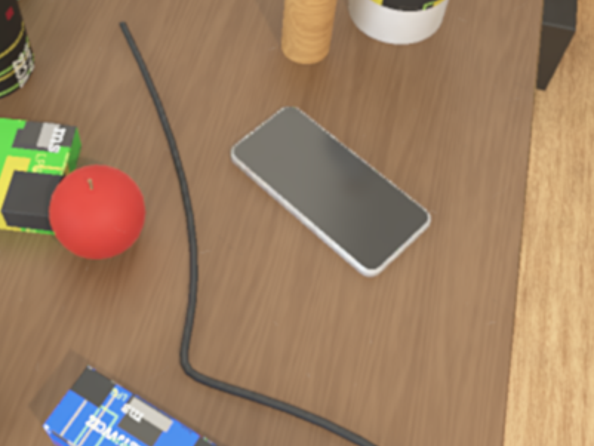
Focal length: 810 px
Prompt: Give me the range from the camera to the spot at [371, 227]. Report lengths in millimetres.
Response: About 626 millimeters from the camera.

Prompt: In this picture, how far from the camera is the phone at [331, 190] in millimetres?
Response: Maybe 641 millimeters.

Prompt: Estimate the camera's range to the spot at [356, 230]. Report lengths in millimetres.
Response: About 624 millimeters from the camera.

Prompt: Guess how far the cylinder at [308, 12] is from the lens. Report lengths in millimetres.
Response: The camera is 661 millimeters from the cylinder at [308, 12].

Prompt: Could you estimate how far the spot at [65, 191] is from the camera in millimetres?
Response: Around 562 millimeters.

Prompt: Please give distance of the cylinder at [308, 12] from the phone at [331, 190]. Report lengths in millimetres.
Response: roughly 149 millimeters

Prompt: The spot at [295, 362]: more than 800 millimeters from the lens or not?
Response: No

